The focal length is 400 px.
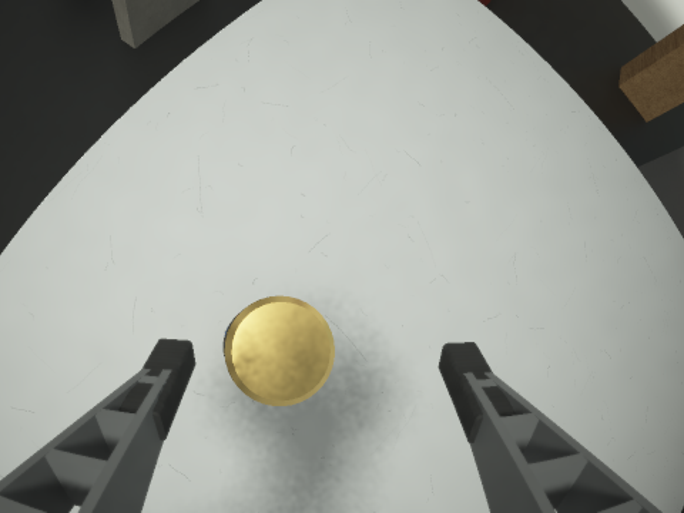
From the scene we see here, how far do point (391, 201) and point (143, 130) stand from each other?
0.26 m

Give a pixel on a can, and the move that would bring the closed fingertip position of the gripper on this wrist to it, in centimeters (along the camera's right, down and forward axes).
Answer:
(278, 351), offset (-3.0, 2.7, 11.8)

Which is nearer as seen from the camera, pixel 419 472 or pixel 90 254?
pixel 90 254

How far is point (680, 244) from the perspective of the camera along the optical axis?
0.60 m

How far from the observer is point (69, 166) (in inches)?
45.21

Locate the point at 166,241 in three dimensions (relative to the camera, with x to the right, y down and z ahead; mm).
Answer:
(-154, -13, 330)

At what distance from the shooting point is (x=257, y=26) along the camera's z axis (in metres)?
0.40

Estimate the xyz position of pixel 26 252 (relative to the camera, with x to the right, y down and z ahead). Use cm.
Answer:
(-28.6, -0.3, 28.6)

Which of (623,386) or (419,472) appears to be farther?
(623,386)

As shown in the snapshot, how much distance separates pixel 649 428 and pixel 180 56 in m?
1.77

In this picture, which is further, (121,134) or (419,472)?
(419,472)

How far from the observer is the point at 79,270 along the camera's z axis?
0.988 feet

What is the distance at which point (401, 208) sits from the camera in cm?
40.7

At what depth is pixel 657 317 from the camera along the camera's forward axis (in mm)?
530

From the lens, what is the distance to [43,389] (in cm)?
27.1

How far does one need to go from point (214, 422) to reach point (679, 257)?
819 millimetres

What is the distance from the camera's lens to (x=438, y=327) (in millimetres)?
395

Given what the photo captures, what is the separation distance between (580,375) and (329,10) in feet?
1.84
